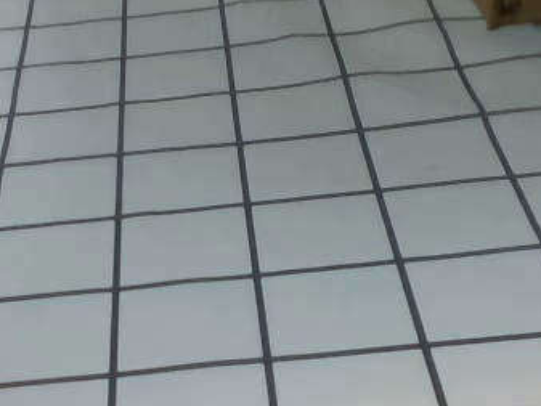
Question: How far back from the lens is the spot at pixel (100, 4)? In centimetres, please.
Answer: 49.3 centimetres, roughly.

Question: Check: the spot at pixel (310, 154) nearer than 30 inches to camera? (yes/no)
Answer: Yes.

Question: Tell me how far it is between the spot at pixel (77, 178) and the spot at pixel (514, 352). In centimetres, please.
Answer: That's roughly 17.7 centimetres.

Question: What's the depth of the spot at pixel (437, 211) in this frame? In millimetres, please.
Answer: Maybe 350 millimetres.

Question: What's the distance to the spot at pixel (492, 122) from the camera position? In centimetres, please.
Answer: About 39.0 centimetres.

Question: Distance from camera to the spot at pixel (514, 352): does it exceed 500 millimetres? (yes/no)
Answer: No.

